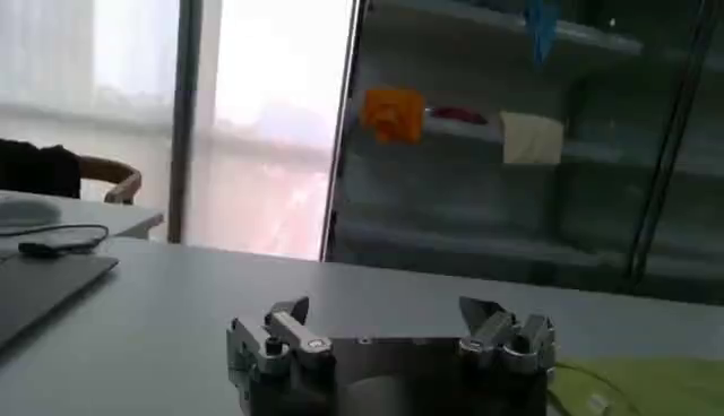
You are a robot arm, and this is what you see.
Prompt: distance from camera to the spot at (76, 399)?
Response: 26 centimeters.

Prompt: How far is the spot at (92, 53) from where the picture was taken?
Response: 157 centimeters.

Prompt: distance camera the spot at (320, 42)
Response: 157 centimeters.

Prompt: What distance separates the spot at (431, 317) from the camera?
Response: 47 centimeters.

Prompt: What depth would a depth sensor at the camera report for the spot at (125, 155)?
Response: 165 centimeters.

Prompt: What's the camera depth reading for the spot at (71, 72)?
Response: 157 centimeters.

